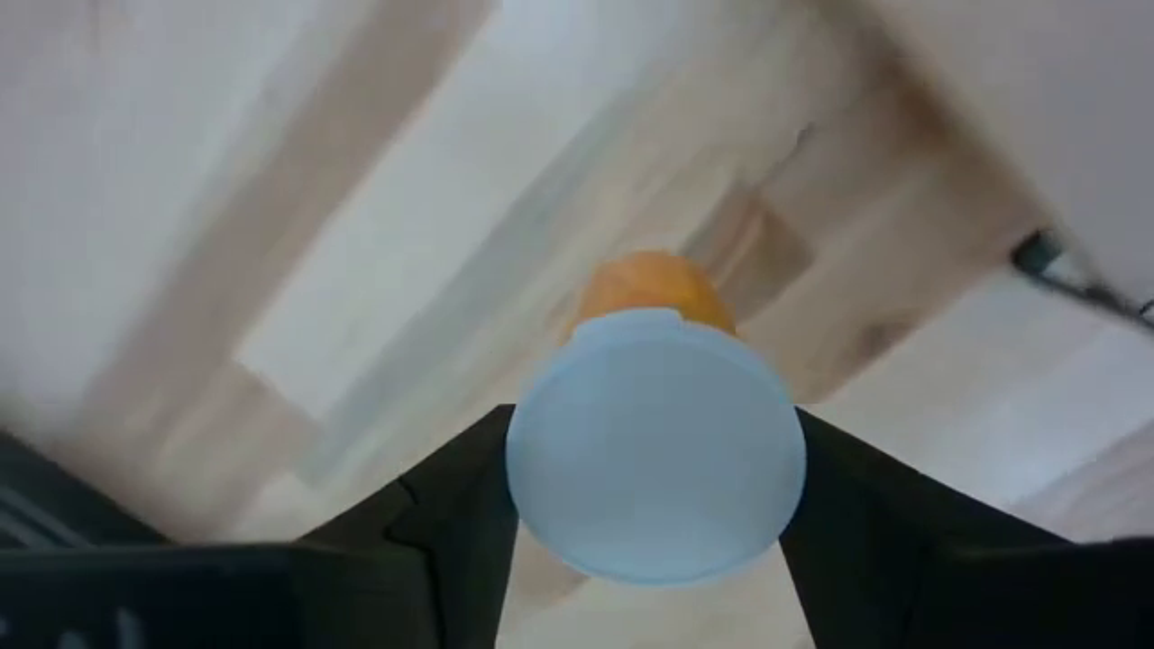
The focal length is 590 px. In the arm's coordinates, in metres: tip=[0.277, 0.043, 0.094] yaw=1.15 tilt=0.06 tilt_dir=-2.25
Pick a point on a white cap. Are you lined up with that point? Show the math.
White cap: at (653, 446)
Where the gripper would land: (636, 432)
Gap right in the image ≈ 0.002 m
Gap up in the image ≈ 0.011 m, ignoring height (the point only appears below the landing spot because of the viewpoint)
Image right, in the arm's axes = (cos(yaw), sin(yaw)) = (cos(1.15), sin(1.15)) = (0.408, 0.913)
Image up, in the arm's axes = (-sin(yaw), cos(yaw)) = (-0.913, 0.408)
Move = gap right × image right + gap up × image up = 0.002 × (0.408, 0.913) + 0.011 × (-0.913, 0.408) = (-0.009, 0.006) m
Goal = tip + move = (0.277, 0.043) + (-0.009, 0.006) = (0.268, 0.049) m
Length of the move = √((-0.009)² + 0.006²) = 0.011 m
Lined up (within 0.02 m)? 0.011 < 0.02, so yes
